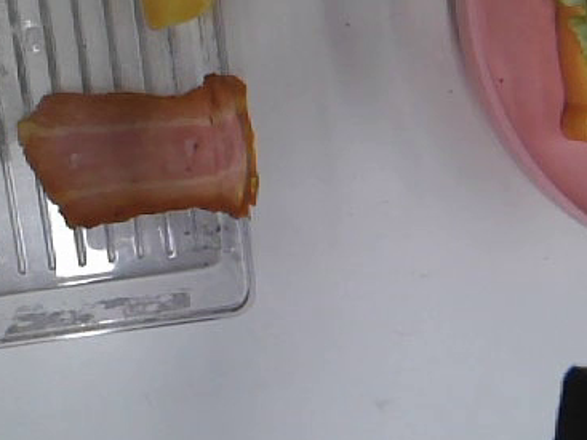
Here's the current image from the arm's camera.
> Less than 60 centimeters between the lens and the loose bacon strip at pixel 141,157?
Yes.
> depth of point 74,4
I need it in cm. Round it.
28 centimeters.
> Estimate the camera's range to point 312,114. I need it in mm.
302 millimeters.
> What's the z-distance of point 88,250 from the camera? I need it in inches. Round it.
12 inches.
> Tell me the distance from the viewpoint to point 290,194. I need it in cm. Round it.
30 centimeters.
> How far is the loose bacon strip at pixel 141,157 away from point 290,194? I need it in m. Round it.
0.06 meters.
